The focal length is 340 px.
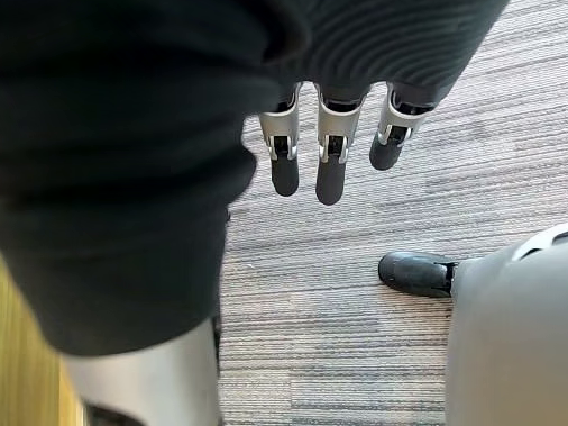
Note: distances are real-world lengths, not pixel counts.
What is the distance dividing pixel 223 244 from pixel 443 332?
51.3 centimetres

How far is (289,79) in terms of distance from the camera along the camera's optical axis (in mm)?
72

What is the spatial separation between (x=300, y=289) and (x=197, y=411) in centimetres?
51.6

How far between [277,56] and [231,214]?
591 mm

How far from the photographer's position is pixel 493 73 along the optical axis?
1.628ft

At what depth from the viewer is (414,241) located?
1.683 feet

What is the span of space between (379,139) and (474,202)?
1.345ft

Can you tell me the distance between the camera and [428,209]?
510mm

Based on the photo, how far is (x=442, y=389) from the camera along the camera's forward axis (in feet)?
1.572

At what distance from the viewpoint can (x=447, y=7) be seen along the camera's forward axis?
0.060 meters

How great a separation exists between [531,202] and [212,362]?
0.538m

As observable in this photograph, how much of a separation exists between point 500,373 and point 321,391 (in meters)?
0.459

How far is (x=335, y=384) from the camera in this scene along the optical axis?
537 millimetres

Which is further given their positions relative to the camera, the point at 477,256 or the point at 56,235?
the point at 477,256

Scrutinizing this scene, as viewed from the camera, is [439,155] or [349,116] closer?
[349,116]

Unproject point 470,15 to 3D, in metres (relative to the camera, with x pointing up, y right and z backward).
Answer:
(0.039, 0.037, -0.063)

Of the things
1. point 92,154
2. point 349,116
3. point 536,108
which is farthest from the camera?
point 536,108

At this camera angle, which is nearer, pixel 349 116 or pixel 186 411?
pixel 186 411

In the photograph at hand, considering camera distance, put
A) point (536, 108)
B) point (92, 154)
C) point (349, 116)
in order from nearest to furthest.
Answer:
1. point (92, 154)
2. point (349, 116)
3. point (536, 108)

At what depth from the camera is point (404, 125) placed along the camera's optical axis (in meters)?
0.135

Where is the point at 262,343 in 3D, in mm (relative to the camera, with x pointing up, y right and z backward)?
(-225, -36, -587)

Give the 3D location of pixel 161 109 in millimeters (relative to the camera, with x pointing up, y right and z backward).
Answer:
(13, -16, -45)

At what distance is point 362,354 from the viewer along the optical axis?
0.526m
